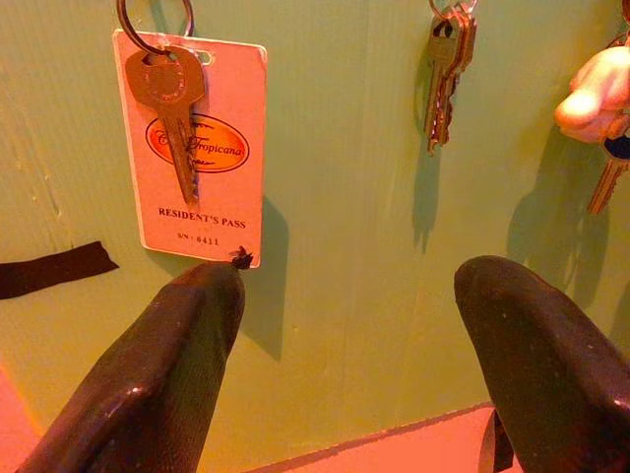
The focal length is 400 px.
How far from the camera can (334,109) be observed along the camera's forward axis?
164 millimetres

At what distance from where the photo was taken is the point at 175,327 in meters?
0.067

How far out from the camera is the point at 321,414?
10.15 inches

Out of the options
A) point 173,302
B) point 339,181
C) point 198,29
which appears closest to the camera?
point 173,302

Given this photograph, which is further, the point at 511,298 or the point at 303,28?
the point at 303,28

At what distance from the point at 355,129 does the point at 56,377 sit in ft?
0.583

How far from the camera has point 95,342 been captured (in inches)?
7.20

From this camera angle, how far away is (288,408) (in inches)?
9.64

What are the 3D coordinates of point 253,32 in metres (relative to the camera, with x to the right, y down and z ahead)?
(-0.023, -0.071, 0.141)

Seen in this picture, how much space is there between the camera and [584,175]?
22.0 cm

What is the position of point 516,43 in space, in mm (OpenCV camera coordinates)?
(85, -81, 171)

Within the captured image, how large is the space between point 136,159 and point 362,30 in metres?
0.097

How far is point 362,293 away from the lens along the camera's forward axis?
0.712 feet

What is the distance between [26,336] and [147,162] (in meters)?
0.098

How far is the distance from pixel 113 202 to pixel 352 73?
10.6cm

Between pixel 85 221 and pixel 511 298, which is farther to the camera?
pixel 85 221

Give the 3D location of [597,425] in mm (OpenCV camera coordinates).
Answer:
(40, 27, 57)

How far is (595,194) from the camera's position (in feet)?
0.740

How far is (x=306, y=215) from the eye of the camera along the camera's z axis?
184mm

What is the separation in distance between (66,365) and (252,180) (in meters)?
0.127

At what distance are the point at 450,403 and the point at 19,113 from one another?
30.6 cm

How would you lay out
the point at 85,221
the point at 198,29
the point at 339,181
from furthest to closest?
the point at 339,181 → the point at 85,221 → the point at 198,29

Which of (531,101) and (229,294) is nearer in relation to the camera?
(229,294)
